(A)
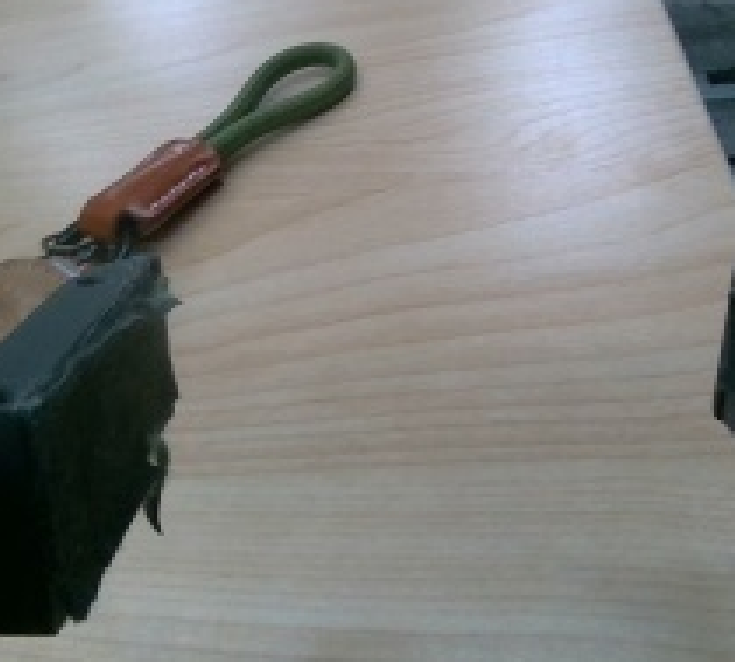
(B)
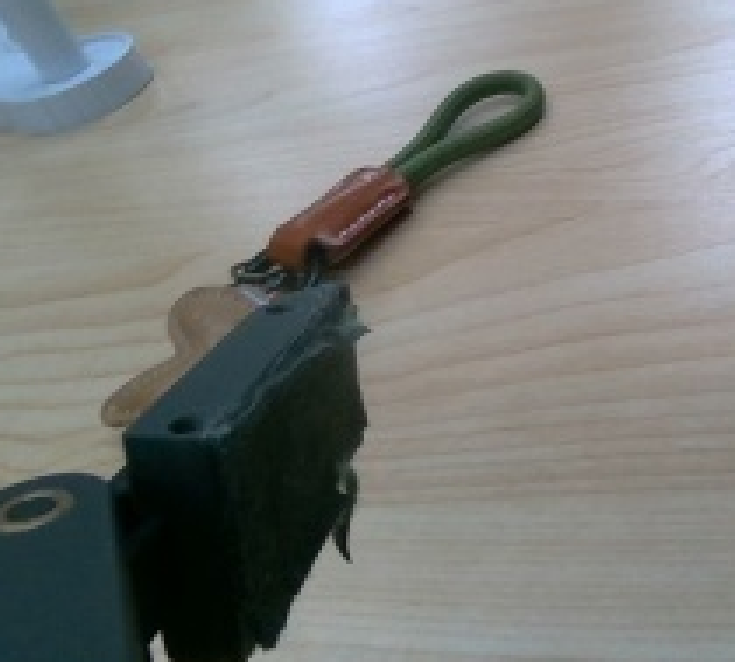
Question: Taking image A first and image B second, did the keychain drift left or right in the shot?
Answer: right

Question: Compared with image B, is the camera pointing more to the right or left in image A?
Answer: right

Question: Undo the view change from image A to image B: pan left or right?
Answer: right

